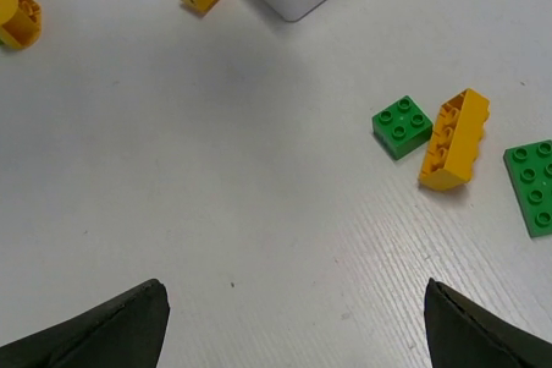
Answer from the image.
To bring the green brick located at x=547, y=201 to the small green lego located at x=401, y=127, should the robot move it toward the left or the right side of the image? left
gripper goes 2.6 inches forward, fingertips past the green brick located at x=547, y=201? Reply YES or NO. NO
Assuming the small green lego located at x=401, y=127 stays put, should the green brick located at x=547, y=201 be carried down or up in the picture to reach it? up
